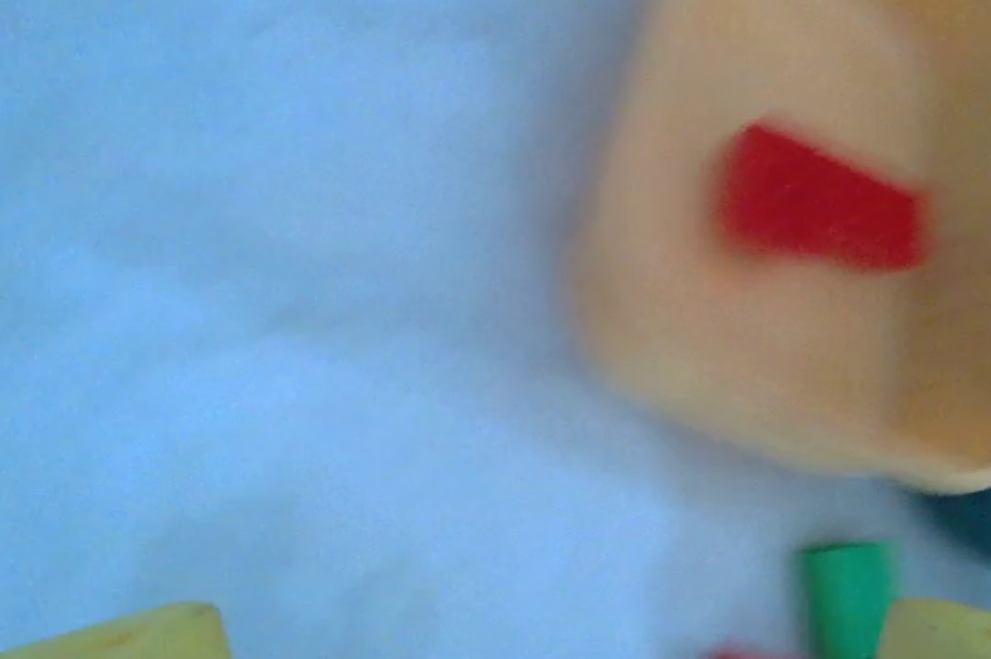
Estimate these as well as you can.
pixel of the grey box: not found
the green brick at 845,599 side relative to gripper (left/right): right
